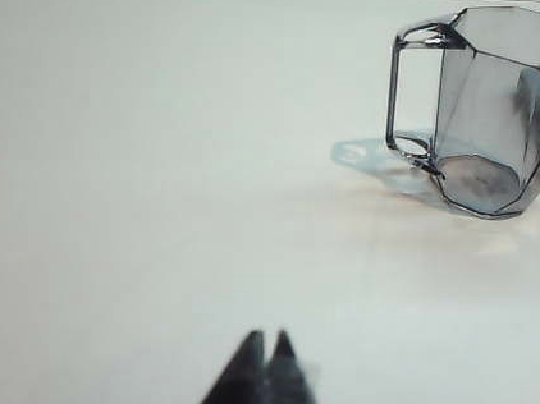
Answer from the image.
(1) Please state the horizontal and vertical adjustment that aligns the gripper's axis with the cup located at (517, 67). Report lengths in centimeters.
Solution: Move the gripper 9.8 cm right and 3.2 cm down.
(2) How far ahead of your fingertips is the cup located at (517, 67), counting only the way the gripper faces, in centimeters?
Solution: About 19.0 cm, forward only.
